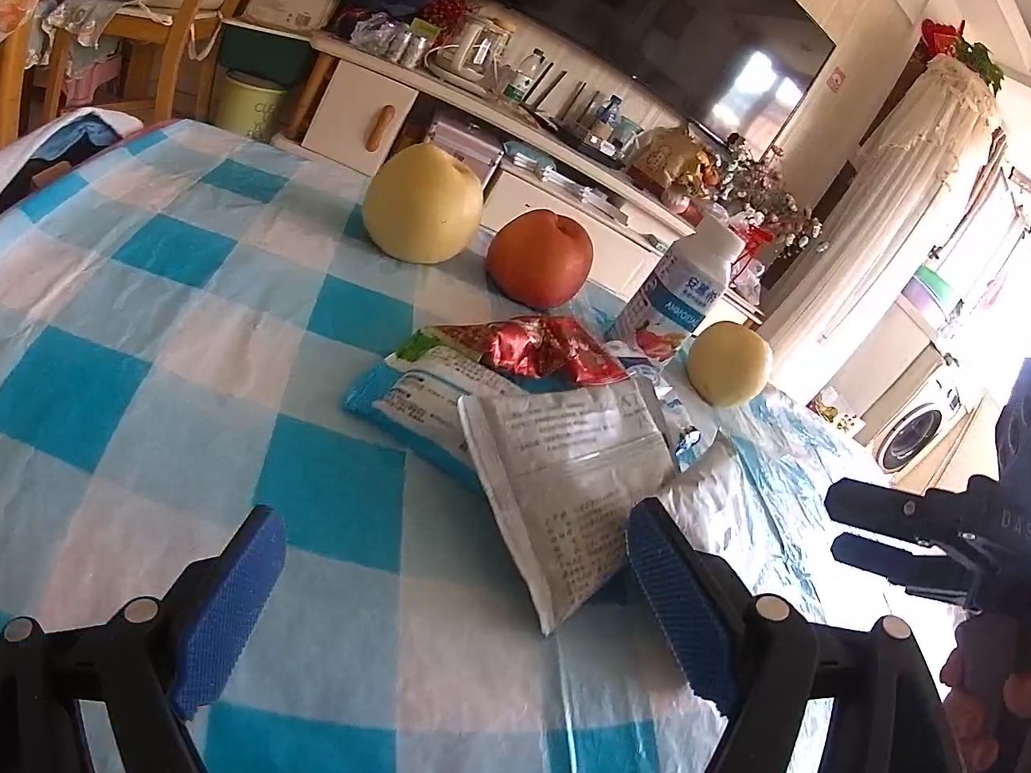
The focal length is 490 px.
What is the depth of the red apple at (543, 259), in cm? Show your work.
Real span ≈ 7.3 cm
Opposite edges: (495, 236), (585, 280)
Span in the image = √((585 - 495)² + (280 - 236)²) = 100 px
Depth = focal length × real span / span in the image = 490 × 7.3 / 100 = 35.8 cm
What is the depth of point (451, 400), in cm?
21.0
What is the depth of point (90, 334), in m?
0.161
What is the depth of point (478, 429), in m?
0.187
